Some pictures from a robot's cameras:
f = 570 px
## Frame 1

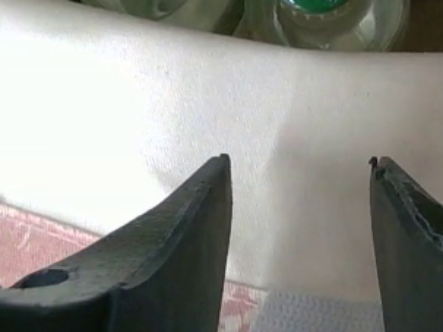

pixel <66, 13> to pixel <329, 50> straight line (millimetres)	88
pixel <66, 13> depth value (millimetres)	194
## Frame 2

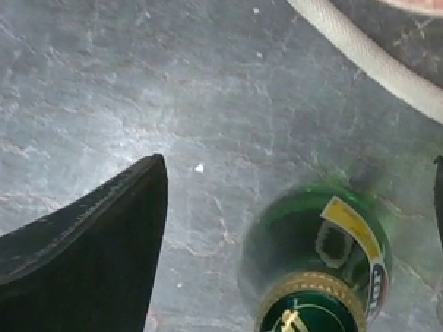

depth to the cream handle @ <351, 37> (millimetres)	300
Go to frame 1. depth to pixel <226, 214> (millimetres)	141
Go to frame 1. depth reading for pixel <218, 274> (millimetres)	129
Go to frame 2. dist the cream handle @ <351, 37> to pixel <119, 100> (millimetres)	139
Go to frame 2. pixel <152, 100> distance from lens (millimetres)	337
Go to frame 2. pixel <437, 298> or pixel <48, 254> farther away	pixel <437, 298>
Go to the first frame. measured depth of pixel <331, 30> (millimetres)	179
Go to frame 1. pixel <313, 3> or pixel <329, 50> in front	pixel <313, 3>
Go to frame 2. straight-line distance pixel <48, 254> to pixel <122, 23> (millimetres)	269
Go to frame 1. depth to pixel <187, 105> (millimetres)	179
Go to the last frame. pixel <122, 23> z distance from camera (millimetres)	341
